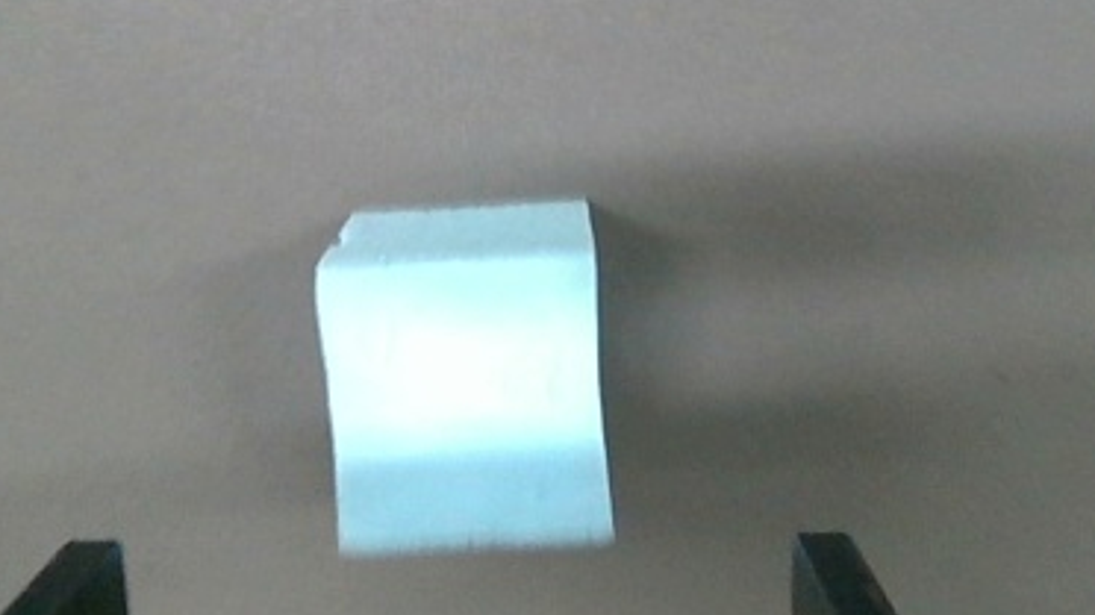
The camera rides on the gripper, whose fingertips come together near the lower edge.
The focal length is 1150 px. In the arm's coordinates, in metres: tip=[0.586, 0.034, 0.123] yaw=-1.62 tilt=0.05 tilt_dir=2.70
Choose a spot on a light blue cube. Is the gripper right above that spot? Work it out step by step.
Light blue cube: pixel (457, 313)
Going straight down, the gripper lands at: (491, 442)
Gap right in the image ≈ -0.006 m
Gap up in the image ≈ 0.027 m
Image right, in the arm's axes = (cos(yaw), sin(yaw)) = (cos(-1.62), sin(-1.62)) = (-0.049, -0.999)
Image up, in the arm's axes = (-sin(yaw), cos(yaw)) = (0.999, -0.049)
Move = gap right · image right + gap up · image up = -0.006 · (-0.049, -0.999) + 0.027 · (0.999, -0.049) = (0.027, 0.005) m
Goal = tip + move = (0.586, 0.034) + (0.027, 0.005) = (0.613, 0.039) m
Length of the move = √(0.027² + 0.005²) = 0.027 m
Lined up (within 0.02 m)? 0.027 ≥ 0.02, so no
